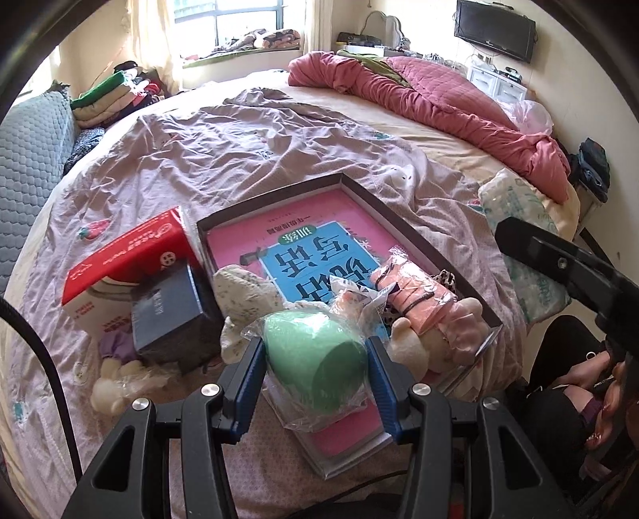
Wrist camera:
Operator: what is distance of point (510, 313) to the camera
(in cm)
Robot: I'd say 24.7 centimetres.
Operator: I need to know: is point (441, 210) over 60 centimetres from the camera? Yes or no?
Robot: no
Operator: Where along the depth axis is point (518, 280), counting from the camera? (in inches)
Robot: 3.5 inches, roughly.
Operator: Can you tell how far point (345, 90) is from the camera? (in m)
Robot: It's about 0.790 metres away.
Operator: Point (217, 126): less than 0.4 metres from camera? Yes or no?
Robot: no
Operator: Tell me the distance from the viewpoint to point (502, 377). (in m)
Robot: About 0.235 metres from the camera.
